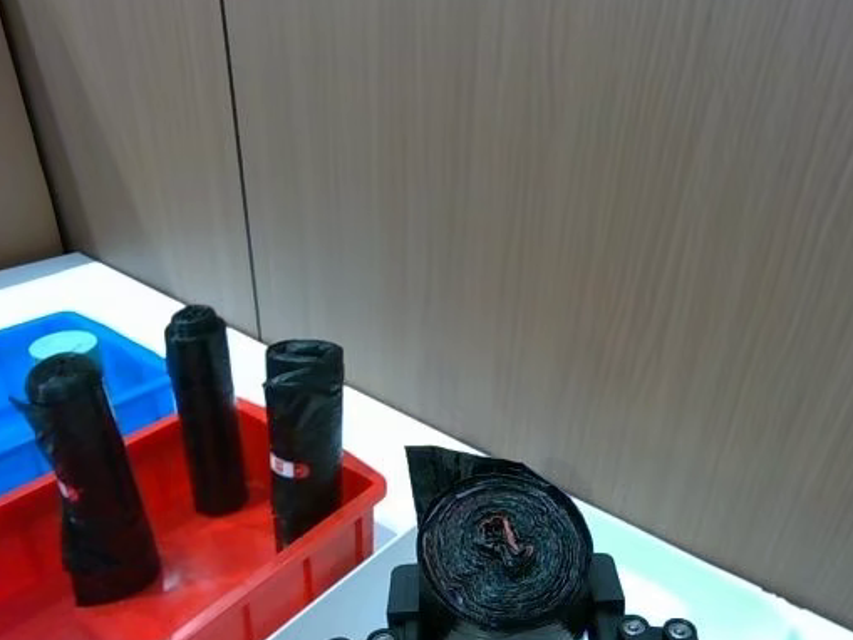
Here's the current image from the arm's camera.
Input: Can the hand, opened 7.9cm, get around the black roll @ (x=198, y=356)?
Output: yes
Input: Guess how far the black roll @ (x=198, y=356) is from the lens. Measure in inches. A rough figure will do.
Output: Around 17in.
